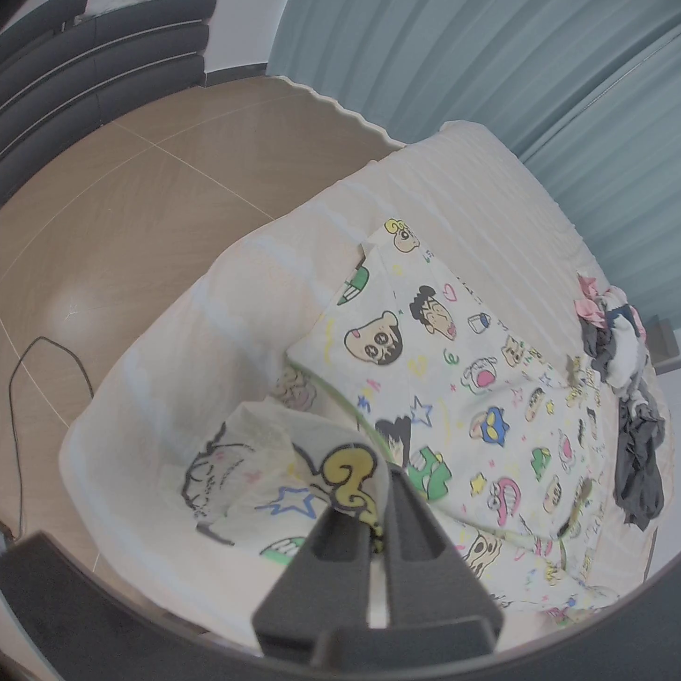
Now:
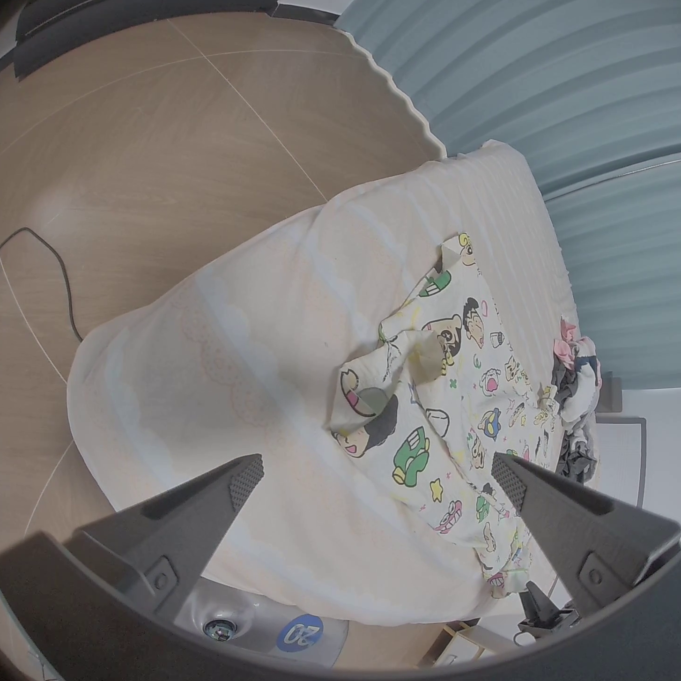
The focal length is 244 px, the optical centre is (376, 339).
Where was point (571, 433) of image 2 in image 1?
[628, 398]
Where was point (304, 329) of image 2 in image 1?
[196, 375]
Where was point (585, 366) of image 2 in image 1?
[618, 318]
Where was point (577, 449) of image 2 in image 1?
[638, 414]
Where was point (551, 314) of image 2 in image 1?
[561, 274]
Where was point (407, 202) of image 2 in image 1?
[316, 212]
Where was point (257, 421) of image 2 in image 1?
[163, 469]
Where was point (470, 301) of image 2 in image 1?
[423, 290]
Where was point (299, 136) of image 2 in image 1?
[258, 187]
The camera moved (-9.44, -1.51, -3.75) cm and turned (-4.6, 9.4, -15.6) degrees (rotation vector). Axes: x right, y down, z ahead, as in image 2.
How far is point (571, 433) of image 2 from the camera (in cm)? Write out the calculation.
Same point in image 1: (628, 398)
Lens distortion: too large to triangulate
Estimated depth ≈ 68.8 cm
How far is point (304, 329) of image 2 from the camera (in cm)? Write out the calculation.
Same point in image 1: (196, 375)
Lens distortion: too large to triangulate
Estimated depth ≈ 15.5 cm
